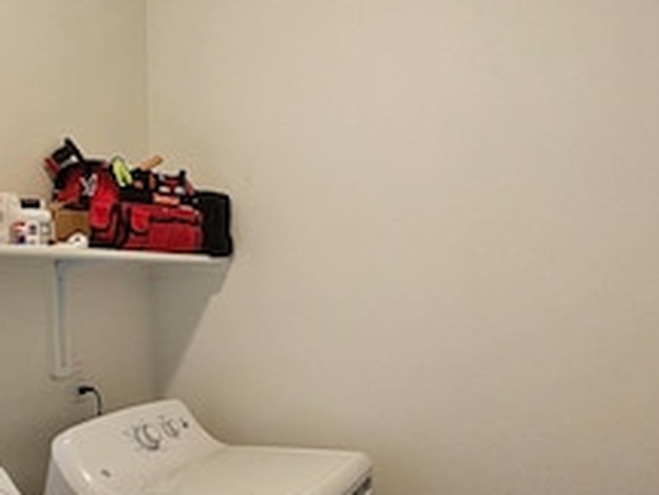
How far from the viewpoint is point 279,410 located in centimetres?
256

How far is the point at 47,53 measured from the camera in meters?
2.25

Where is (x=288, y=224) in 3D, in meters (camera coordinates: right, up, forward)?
(-0.13, 0.06, 2.58)

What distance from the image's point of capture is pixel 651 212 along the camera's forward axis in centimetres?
225

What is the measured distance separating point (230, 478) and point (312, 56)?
1.34 m

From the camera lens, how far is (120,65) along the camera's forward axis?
103 inches

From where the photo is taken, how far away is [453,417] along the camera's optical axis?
2.39m

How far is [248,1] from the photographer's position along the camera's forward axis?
266 centimetres

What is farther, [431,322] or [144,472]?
[431,322]

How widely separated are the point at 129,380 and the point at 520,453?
125 cm

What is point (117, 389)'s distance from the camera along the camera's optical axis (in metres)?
2.49

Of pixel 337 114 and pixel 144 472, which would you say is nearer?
pixel 144 472

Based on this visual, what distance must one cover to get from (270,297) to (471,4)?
109 centimetres

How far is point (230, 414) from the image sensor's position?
103 inches

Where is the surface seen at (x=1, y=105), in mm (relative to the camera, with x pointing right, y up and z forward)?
(-821, 347, 2055)

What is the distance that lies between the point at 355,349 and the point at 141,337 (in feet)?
2.37

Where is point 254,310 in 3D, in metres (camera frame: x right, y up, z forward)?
(-0.24, -0.21, 2.60)

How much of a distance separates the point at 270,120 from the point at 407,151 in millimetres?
471

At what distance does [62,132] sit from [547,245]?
1430 millimetres

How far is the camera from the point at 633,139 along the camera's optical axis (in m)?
2.28
